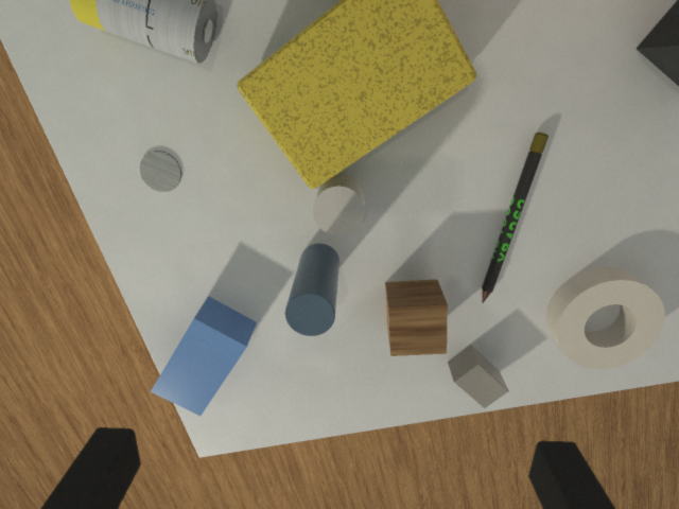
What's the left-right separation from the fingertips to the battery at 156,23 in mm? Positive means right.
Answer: -89
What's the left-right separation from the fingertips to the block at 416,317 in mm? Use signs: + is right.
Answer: 45
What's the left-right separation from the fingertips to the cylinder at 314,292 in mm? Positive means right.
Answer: -14
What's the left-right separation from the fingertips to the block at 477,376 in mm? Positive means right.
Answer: 91
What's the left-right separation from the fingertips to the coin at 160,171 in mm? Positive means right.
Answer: -111
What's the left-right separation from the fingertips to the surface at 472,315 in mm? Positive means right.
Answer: 90
